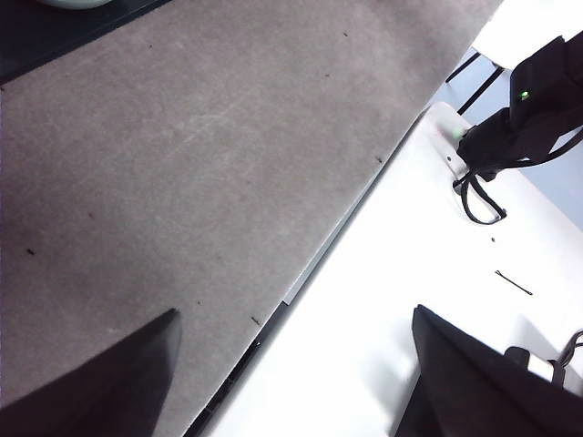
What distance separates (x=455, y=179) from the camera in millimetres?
479

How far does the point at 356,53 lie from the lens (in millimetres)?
481

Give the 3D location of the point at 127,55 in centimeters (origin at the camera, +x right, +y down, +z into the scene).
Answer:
(-14.2, -13.5, 34.4)

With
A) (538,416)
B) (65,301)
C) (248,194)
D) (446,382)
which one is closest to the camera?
(538,416)

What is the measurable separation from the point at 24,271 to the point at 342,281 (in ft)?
0.775

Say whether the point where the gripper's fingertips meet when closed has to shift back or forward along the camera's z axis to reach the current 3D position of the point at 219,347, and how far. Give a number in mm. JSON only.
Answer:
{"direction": "forward", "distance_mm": 175}

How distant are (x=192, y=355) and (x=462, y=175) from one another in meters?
0.362

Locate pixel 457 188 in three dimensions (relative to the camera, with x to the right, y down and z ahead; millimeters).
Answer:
(182, -34, 474)

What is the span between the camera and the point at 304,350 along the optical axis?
1.074ft

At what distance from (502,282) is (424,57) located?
29.7 centimetres

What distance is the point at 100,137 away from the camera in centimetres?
31.1

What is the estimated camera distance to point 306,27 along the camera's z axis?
456mm

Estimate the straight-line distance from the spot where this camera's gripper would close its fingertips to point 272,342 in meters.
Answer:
0.207

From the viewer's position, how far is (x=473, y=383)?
0.086 metres

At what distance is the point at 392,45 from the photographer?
20.31 inches

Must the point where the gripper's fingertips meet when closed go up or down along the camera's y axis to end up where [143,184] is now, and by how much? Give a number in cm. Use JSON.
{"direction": "up", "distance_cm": 5.6}

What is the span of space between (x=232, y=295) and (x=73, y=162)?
0.149 meters

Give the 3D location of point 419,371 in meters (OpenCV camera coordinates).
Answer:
(0.107, 0.136, 0.369)

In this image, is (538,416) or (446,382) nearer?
(538,416)

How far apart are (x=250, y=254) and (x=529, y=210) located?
38.0 cm

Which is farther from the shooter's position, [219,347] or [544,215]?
[544,215]

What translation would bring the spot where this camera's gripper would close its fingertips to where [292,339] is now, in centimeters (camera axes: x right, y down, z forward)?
(-0.5, 6.5, 20.3)

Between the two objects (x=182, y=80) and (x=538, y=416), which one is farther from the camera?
(x=182, y=80)

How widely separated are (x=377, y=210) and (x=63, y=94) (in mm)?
287

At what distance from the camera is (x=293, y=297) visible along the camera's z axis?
343 mm

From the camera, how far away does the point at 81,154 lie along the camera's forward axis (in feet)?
0.985

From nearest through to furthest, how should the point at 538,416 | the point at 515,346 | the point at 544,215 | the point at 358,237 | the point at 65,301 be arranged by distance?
the point at 538,416, the point at 65,301, the point at 358,237, the point at 515,346, the point at 544,215
